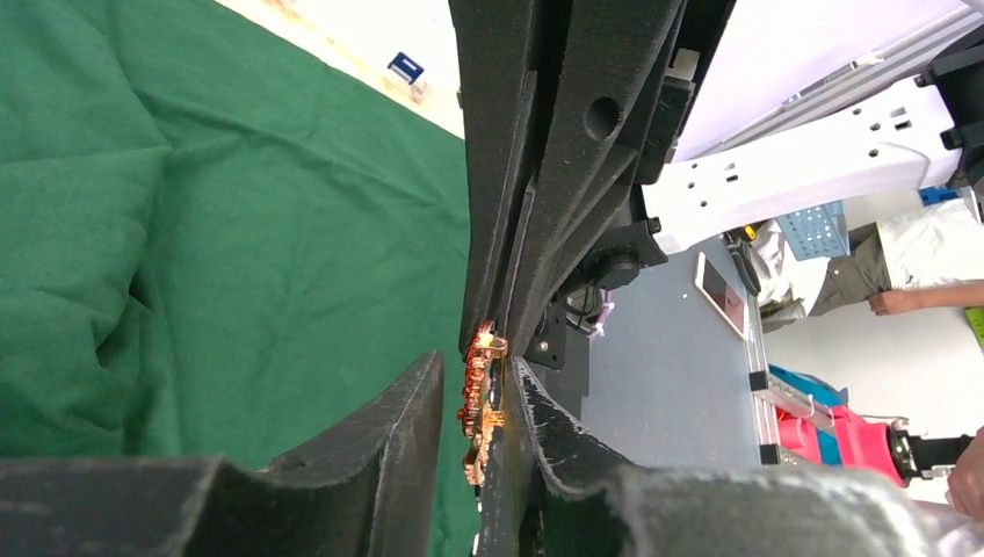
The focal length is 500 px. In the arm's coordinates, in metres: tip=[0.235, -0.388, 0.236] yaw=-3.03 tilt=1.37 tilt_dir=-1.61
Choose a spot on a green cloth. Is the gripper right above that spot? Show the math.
Green cloth: pixel (233, 197)
Going straight down, the gripper lands at: (258, 451)
Error right in the picture ≈ -0.054 m
Error up in the picture ≈ 0.159 m
Picture right, in the arm's axes = (cos(yaw), sin(yaw)) = (cos(-3.03), sin(-3.03)) = (-0.994, -0.111)
Picture up, in the arm's axes = (-sin(yaw), cos(yaw)) = (0.111, -0.994)
Move = error right × picture right + error up × picture up = -0.054 × (-0.994, -0.111) + 0.159 × (0.111, -0.994) = (0.071, -0.152) m
Goal = tip + move = (0.235, -0.388) + (0.071, -0.152) = (0.306, -0.540) m
Length of the move = √(0.071² + (-0.152)²) = 0.168 m
Lined up (within 0.02 m)? 0.168 ≥ 0.02, so no
